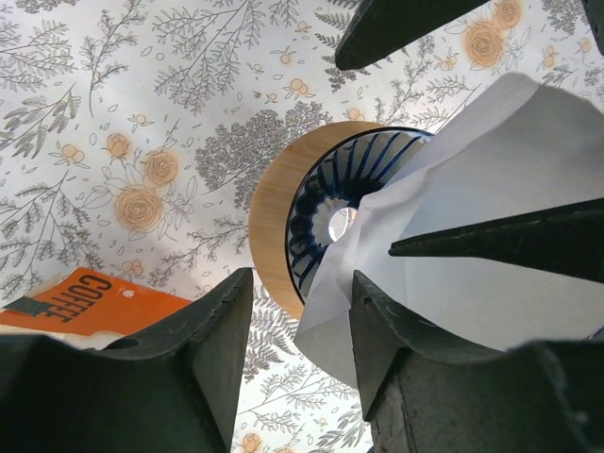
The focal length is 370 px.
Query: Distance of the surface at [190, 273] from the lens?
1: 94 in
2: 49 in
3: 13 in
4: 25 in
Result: 3
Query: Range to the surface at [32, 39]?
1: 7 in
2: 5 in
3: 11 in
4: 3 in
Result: 3
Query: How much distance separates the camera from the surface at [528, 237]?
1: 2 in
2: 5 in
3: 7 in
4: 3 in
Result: 4
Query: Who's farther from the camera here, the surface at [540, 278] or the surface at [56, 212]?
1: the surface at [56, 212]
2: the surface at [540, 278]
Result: 1
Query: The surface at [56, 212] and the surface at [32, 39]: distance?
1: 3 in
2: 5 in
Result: 2
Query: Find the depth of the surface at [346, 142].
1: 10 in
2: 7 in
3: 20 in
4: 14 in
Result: 2
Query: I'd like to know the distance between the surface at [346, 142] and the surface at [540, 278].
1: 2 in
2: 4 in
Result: 2
